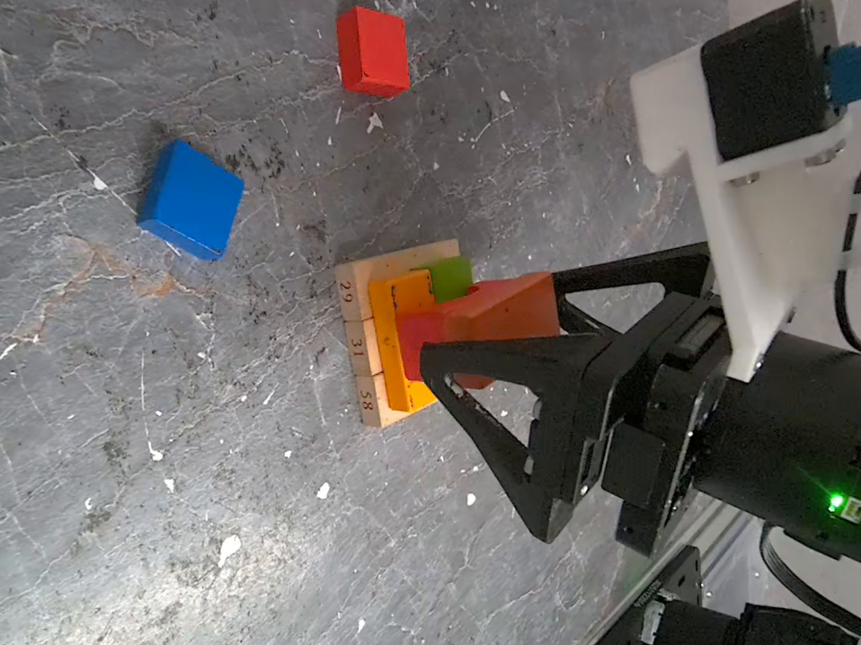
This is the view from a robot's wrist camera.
1. Turn the photo upside down with a half-turn. Is the red cube near 369,32 then to the left or right of the blue wooden cube near 196,189?
left
2. Suppose the blue wooden cube near 196,189 was accidentally set down in the red cube near 369,32's spot. To return it, should it go right or left in this view?
left
3. Which is nearer to bumping into the bottom border of the picture: the red cube near 369,32 or the blue wooden cube near 196,189?
the blue wooden cube
